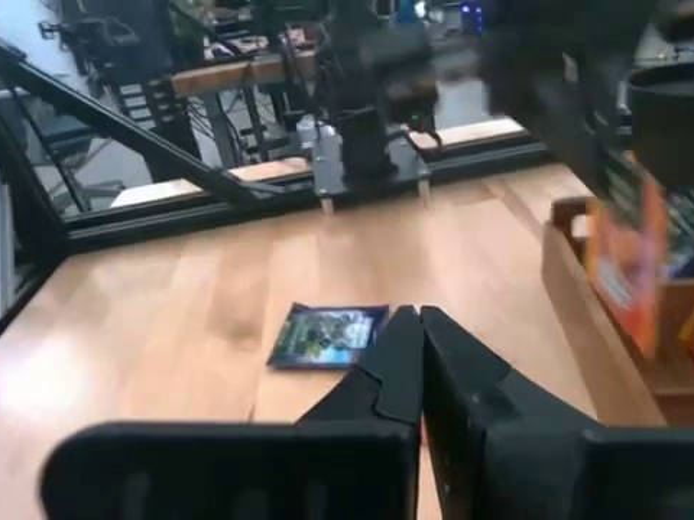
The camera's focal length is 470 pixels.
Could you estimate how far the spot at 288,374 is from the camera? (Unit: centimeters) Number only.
31
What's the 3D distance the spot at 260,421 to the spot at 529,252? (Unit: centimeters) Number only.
25
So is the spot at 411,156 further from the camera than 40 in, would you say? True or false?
False.
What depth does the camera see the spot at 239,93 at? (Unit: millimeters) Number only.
1763
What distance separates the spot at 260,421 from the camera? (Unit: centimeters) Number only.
28
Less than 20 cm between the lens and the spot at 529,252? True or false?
False.
